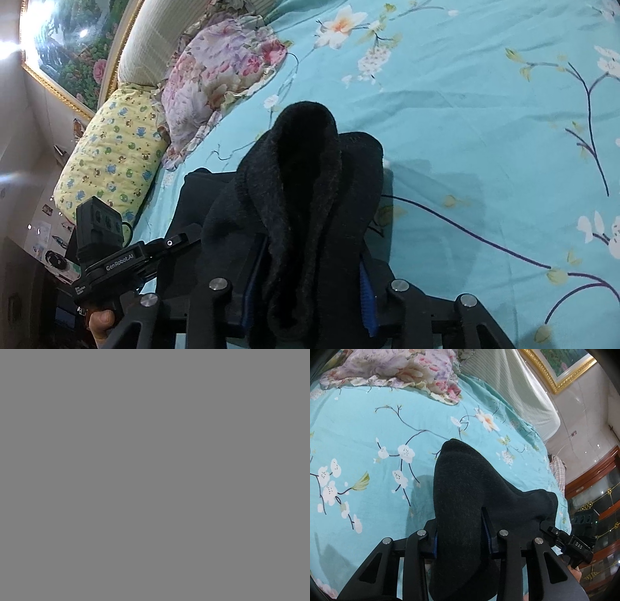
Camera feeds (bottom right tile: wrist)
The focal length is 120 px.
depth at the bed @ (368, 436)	128 mm
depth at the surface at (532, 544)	66 mm
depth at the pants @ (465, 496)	108 mm
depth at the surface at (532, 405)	512 mm
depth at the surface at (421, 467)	166 mm
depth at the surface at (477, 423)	337 mm
